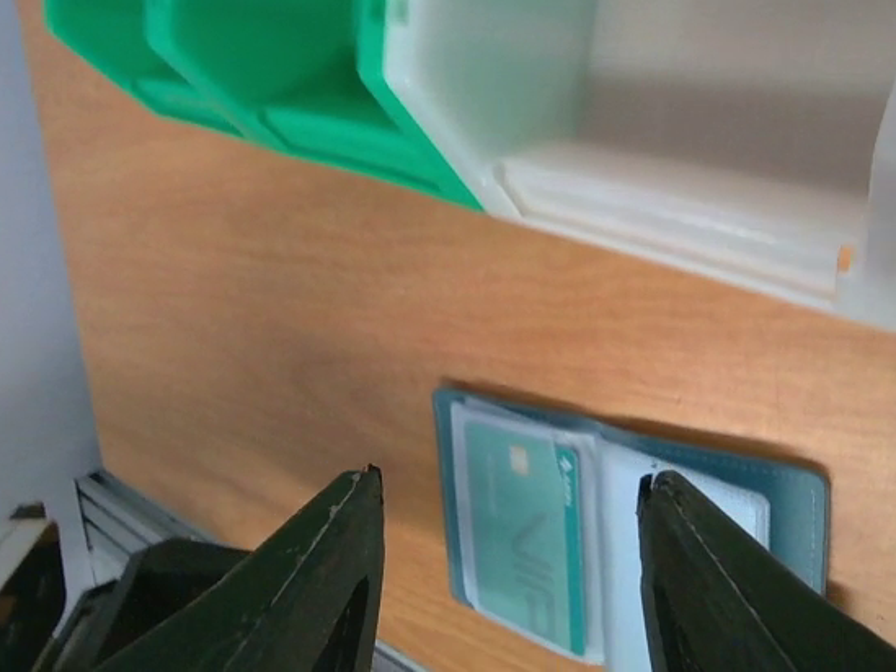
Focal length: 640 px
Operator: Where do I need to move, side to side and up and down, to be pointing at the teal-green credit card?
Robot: Right: 0 centimeters; down: 12 centimeters.
